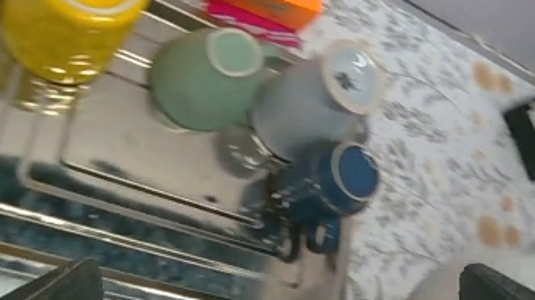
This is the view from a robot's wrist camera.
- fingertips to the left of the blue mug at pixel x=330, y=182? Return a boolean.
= true
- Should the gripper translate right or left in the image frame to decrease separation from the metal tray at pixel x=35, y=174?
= left
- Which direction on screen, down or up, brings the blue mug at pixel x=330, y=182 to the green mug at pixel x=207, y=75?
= up
